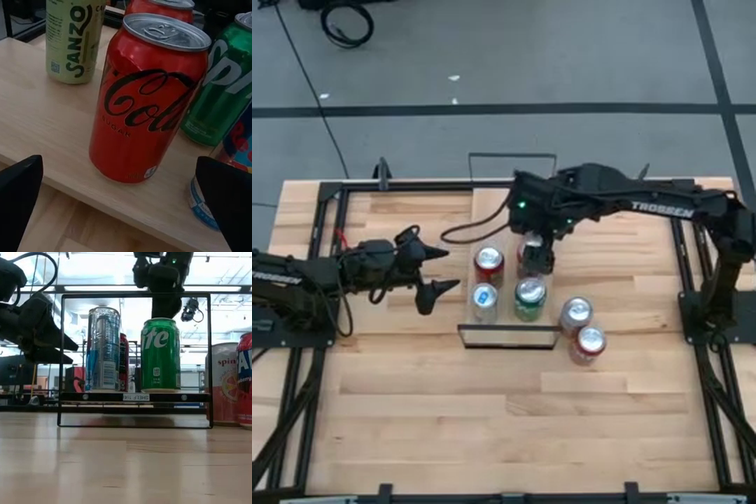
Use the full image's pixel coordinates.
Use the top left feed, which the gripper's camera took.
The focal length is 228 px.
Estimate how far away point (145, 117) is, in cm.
14.1
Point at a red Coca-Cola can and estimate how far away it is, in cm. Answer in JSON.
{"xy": [145, 98], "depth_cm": 13.4}
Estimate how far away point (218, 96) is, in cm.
20.9
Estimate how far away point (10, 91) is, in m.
0.27
